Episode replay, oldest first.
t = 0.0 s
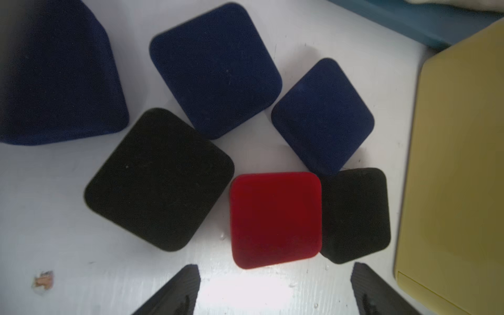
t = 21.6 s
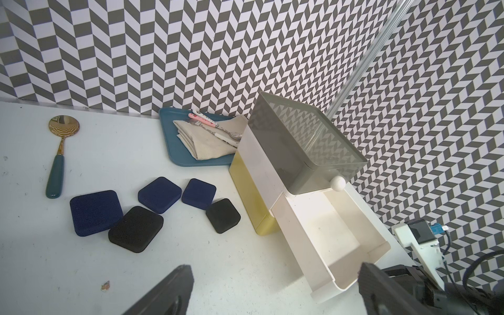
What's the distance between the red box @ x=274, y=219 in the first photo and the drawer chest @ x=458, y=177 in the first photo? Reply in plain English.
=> About 13.6 centimeters.
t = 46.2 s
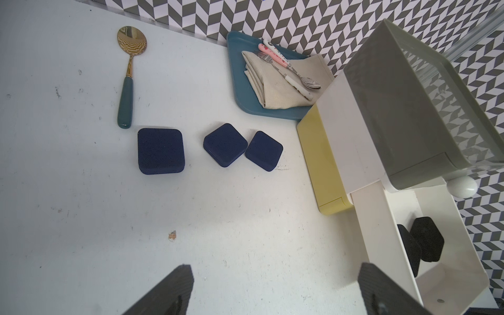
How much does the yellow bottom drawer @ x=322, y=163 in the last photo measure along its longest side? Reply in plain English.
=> My estimate is 18.8 centimeters.
